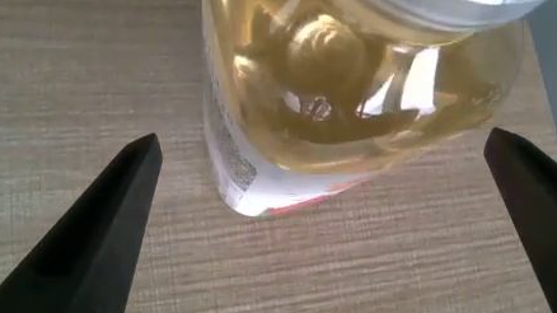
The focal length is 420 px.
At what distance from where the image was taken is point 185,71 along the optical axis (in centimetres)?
20.1

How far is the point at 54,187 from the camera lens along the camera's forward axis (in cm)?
18.0

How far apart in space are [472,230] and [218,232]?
0.436 feet

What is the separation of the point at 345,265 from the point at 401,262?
0.030m

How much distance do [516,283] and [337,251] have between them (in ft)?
0.338

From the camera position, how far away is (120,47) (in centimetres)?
19.9

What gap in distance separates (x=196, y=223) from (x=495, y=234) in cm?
15.7

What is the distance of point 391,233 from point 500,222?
6.6cm

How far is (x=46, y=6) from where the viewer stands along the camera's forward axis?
0.198 meters

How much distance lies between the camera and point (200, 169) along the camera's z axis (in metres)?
0.192

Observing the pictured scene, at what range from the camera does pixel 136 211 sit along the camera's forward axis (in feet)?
0.326

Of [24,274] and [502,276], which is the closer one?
[24,274]

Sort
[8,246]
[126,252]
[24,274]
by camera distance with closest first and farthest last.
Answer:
[24,274]
[126,252]
[8,246]

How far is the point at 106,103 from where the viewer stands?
19.2cm

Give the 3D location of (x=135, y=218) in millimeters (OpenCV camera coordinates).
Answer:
(-34, 15, 98)

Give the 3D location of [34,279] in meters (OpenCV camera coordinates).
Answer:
(-0.042, 0.021, 0.071)

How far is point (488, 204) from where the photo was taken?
0.219 m

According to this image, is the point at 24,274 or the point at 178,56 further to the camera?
the point at 178,56

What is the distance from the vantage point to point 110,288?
0.271 feet

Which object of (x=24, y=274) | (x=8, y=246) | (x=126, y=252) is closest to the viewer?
(x=24, y=274)

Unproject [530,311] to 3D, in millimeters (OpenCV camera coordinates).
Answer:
(134, 82, 212)

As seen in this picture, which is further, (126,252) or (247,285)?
(247,285)

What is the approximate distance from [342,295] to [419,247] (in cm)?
4.7
